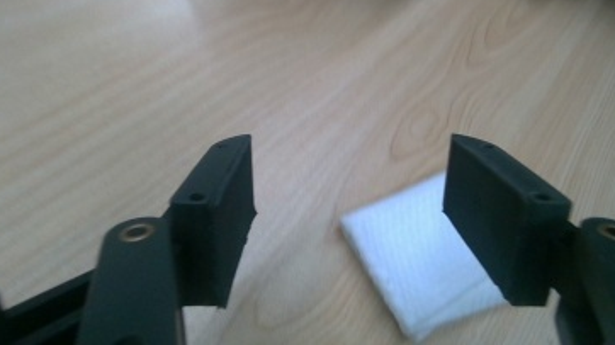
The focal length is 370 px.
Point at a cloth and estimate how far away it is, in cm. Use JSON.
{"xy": [437, 289], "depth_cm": 16.4}
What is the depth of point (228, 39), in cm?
23.3
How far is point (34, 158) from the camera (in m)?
0.167
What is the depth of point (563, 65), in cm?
28.7
